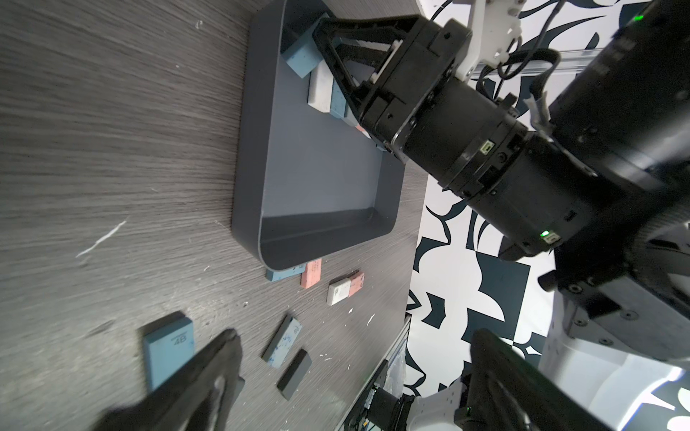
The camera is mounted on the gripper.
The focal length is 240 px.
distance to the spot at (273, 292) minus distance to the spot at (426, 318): -56.2 centimetres
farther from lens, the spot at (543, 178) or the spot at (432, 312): The spot at (432, 312)
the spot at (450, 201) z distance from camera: 73.4 centimetres
